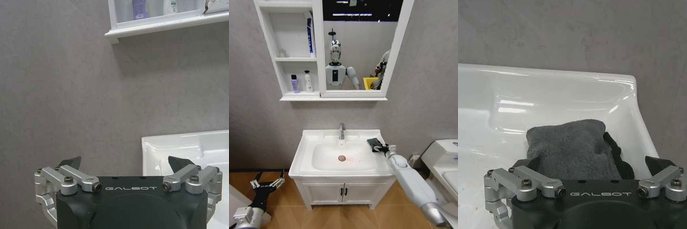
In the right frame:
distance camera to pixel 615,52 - 0.338 m
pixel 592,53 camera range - 0.340 m
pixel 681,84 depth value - 0.358 m
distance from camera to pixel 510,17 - 0.319 m
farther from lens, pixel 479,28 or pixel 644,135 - Pixel 479,28
